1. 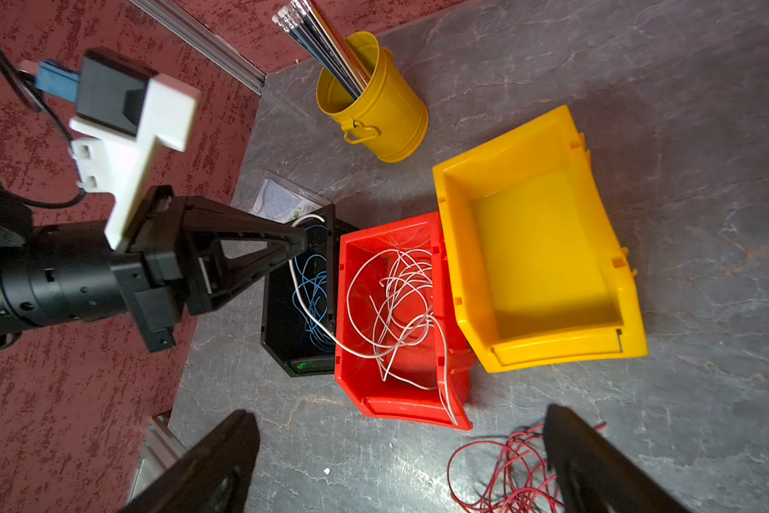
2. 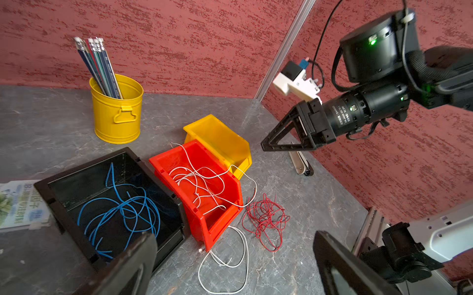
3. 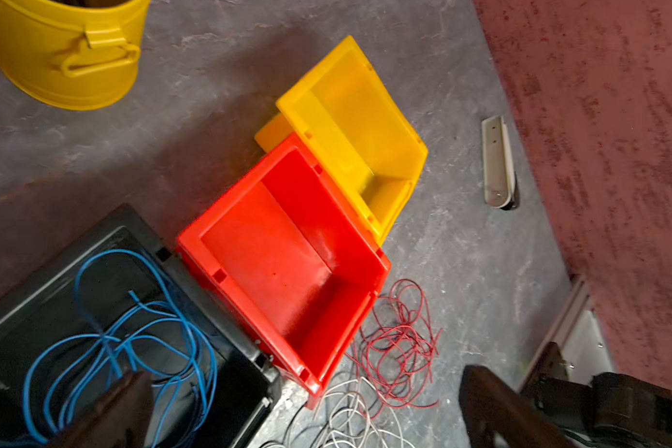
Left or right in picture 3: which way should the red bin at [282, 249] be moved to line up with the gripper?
Right
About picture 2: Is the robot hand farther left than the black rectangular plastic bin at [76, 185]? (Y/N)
N
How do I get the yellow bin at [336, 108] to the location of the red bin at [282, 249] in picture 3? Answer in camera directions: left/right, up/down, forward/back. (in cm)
5.8 centimeters left, 14.2 centimeters down and 5.3 centimeters back
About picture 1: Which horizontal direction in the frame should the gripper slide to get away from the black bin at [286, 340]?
Right
